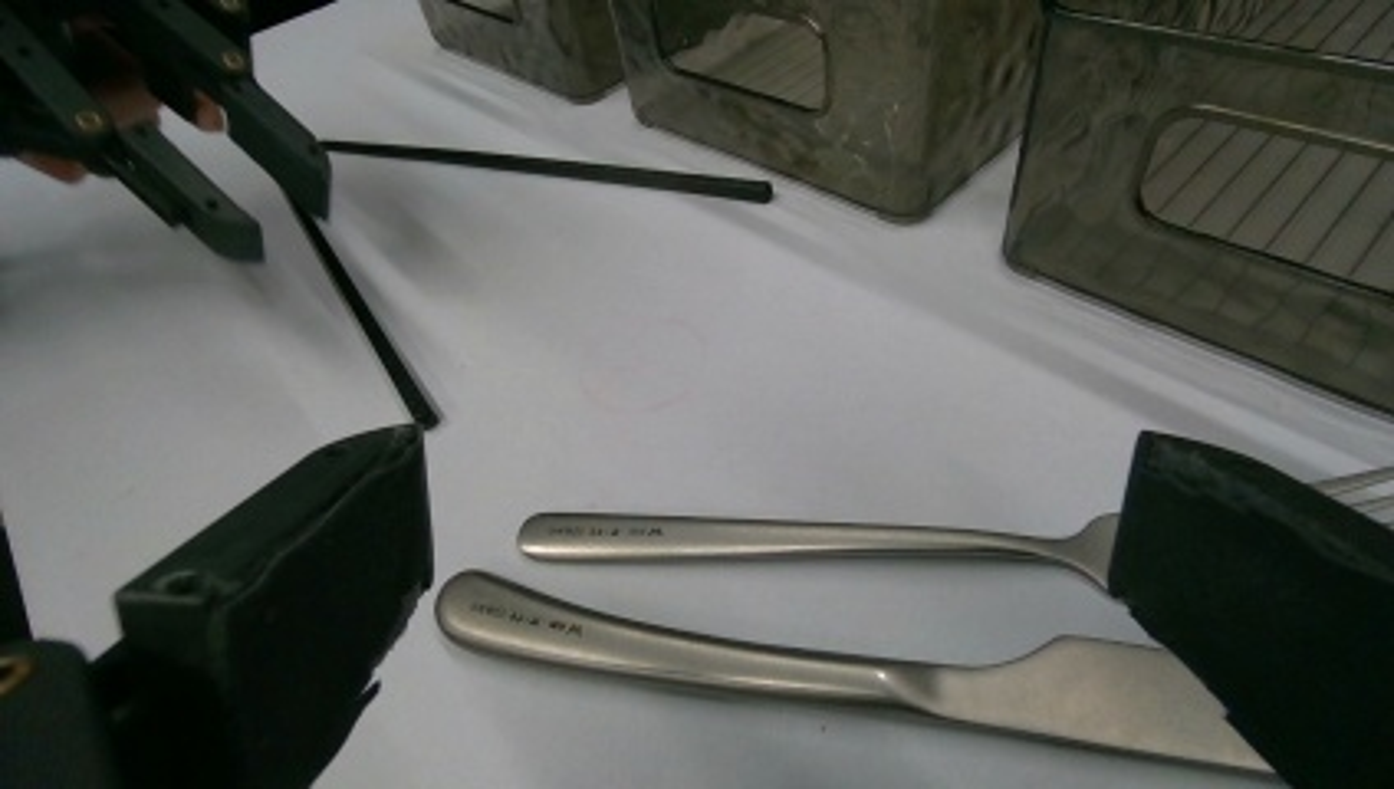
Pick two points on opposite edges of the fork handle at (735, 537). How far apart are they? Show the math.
True size: about 12.1 cm
Edges: (521, 537), (1030, 537)
Size in pixels = 1030 - 521 = 509 px
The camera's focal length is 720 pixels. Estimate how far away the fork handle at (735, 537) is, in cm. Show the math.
Distance = focal length * true size / size in pixels = 720 * 12.1 / 509 = 17.1 cm
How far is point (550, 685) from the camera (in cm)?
15.7
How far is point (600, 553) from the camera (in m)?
0.174
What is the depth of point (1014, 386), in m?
0.190
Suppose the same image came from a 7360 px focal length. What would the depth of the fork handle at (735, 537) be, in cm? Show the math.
Distance = focal length * true size / size in pixels = 7360 * 12.1 / 509 = 175.0 cm
